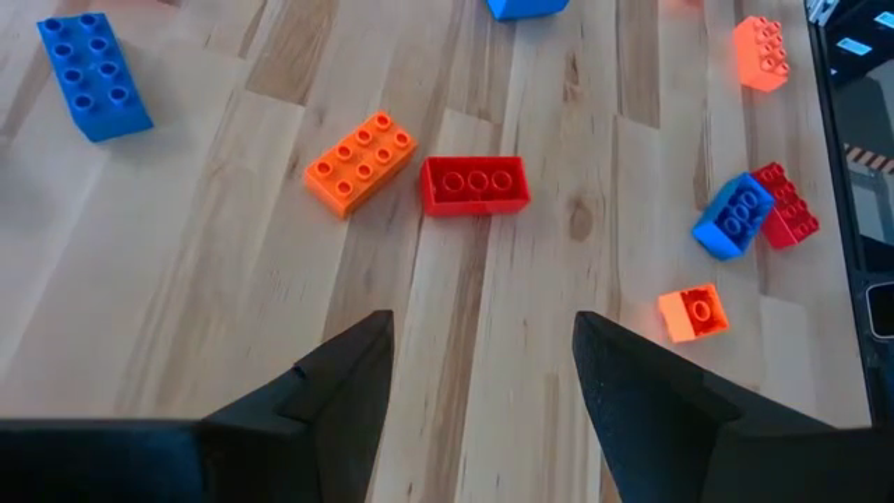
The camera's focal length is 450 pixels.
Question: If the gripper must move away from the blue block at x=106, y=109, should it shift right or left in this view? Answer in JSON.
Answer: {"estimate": "right"}

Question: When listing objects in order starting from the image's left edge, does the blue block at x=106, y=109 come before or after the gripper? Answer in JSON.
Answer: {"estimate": "before"}

